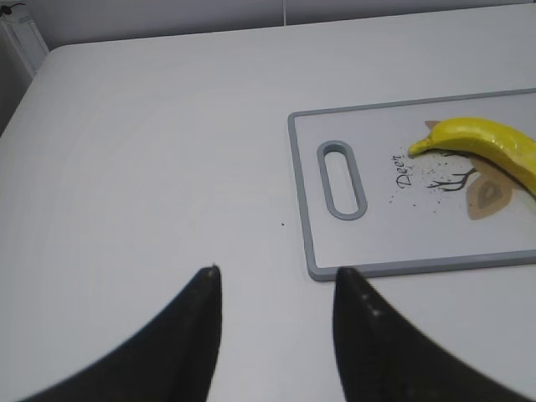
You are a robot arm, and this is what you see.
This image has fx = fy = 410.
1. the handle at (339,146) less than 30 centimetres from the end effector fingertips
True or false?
False
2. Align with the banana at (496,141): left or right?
Right
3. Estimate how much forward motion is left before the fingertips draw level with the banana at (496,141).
308 millimetres
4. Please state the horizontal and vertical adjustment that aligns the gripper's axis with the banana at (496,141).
224 millimetres to the right, then 29 millimetres down
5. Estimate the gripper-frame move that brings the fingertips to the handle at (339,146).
76 millimetres to the right, then 47 millimetres down, then 359 millimetres forward
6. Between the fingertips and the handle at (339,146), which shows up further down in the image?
The fingertips
